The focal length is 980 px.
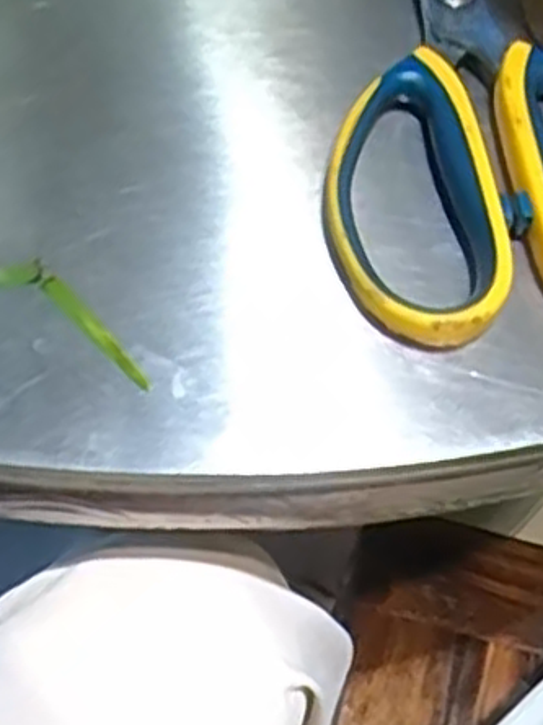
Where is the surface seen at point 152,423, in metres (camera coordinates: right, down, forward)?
(-0.031, 0.016, 0.252)

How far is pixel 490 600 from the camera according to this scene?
521 mm

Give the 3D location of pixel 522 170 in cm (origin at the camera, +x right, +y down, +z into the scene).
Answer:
(7.1, -5.4, 28.2)

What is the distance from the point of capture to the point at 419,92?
29.7 cm

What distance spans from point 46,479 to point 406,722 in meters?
0.310

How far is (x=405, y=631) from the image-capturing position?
0.510 metres

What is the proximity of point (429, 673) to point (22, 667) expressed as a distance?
0.915ft

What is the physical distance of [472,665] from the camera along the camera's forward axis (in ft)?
1.652

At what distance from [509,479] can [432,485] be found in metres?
0.022

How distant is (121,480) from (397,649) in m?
0.306

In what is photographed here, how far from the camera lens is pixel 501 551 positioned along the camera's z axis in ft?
1.761

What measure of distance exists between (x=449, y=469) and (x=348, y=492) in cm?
2.7

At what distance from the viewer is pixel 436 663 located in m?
0.501

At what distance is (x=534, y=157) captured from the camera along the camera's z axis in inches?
11.18

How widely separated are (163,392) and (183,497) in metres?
0.028

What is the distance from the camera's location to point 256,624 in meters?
0.288

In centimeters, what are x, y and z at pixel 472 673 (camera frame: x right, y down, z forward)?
(10.5, 16.3, 50.1)

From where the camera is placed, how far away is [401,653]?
507 mm
